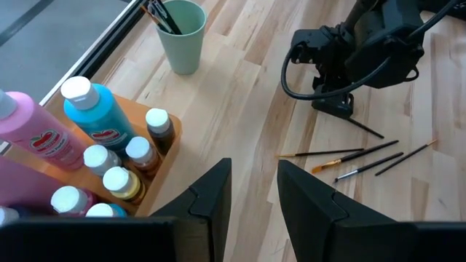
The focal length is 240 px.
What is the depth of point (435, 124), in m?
0.459
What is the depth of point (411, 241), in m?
0.035
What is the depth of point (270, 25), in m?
0.529
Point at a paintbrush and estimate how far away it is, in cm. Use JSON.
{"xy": [368, 151], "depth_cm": 41.4}
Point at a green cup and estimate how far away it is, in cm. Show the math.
Location: (182, 44)
Endpoints: (159, 33), (201, 40)
Size in the image = √((201 − 159)² + (40 − 33)²) = 43 px
Real size ≈ 6.5 cm
Distance from the camera = focal length × real size ÷ size in the image = 240 × 6.5 ÷ 43 = 36.3 cm
